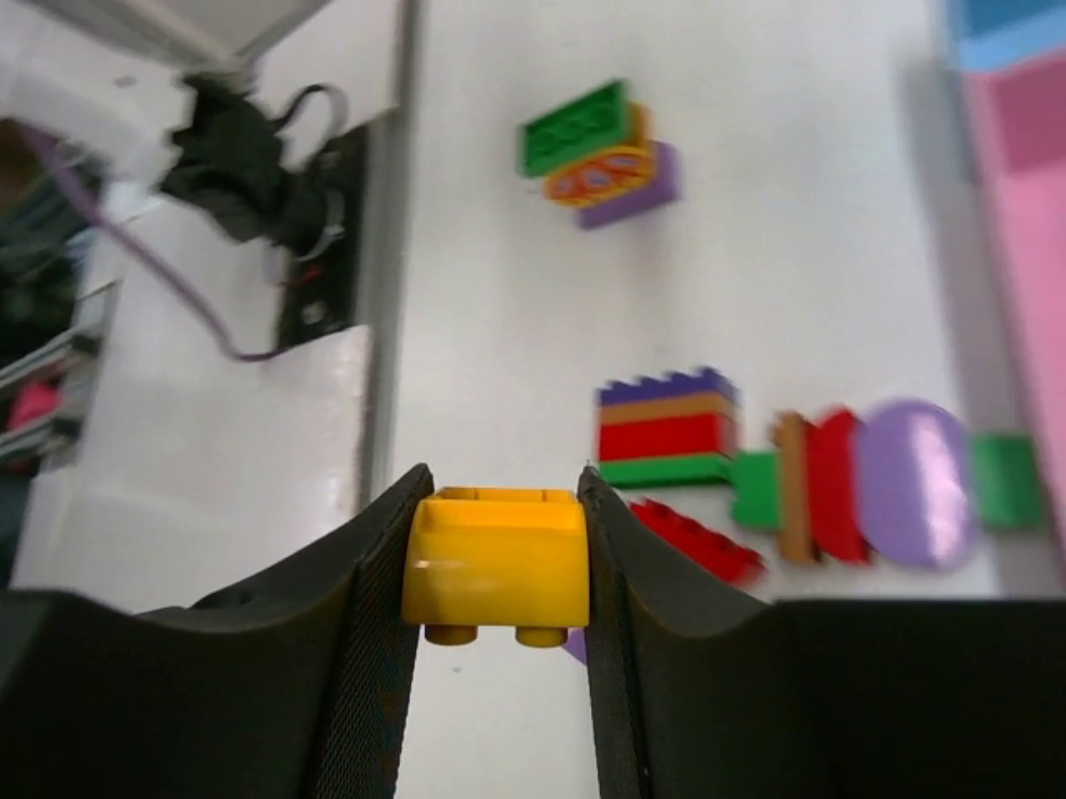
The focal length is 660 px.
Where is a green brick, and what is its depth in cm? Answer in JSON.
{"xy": [593, 124], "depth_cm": 33.6}
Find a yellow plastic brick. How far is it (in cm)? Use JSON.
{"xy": [497, 556], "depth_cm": 10.9}
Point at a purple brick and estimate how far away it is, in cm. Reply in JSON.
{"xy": [663, 190], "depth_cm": 36.7}
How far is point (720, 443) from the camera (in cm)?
29.2
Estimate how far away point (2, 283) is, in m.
2.025
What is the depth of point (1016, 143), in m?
0.256
